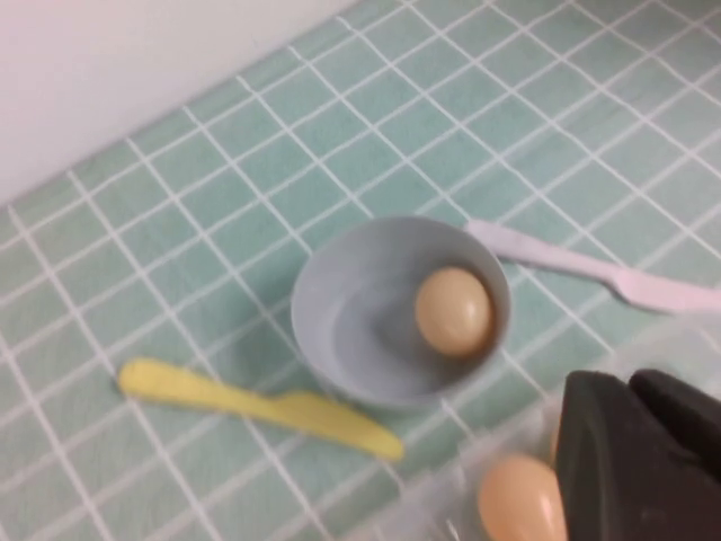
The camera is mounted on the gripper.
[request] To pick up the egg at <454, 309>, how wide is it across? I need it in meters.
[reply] 0.045
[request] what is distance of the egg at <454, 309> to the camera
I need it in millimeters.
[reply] 392
